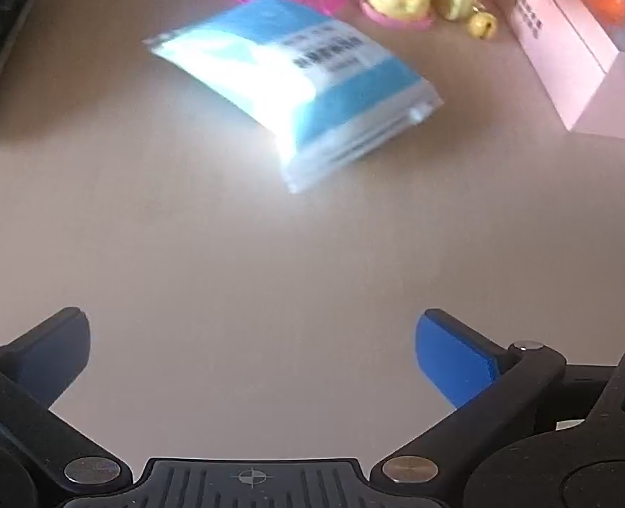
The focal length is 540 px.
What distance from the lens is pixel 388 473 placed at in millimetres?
66

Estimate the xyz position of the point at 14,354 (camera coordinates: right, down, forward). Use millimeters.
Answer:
(-58, 22, 93)

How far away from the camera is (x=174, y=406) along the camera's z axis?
0.621ft

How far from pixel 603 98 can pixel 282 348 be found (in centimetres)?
24.8

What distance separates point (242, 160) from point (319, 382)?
0.113 meters

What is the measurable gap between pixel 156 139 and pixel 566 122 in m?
0.256

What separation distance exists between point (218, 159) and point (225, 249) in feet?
0.165

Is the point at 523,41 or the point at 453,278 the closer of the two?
the point at 453,278

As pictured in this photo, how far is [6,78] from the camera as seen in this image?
0.253 m

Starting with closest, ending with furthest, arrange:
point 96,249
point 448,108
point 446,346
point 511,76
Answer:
point 446,346
point 96,249
point 448,108
point 511,76

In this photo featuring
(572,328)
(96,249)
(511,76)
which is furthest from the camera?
(511,76)

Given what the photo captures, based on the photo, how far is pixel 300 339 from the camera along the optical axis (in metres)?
0.214

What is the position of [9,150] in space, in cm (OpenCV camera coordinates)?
(-14.8, -4.7, 23.0)

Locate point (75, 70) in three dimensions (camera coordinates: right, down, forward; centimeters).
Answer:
(-13.1, -10.0, 26.5)

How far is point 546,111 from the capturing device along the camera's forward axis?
1.072 feet

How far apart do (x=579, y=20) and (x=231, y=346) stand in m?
0.288

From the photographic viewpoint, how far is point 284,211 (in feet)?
0.801

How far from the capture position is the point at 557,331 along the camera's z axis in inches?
9.38

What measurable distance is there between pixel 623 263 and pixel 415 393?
15.4 centimetres

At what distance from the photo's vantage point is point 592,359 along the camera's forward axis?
23.3 cm

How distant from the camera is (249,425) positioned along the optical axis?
0.191 meters

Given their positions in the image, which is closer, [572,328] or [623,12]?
[572,328]

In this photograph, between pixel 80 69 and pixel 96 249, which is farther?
pixel 80 69
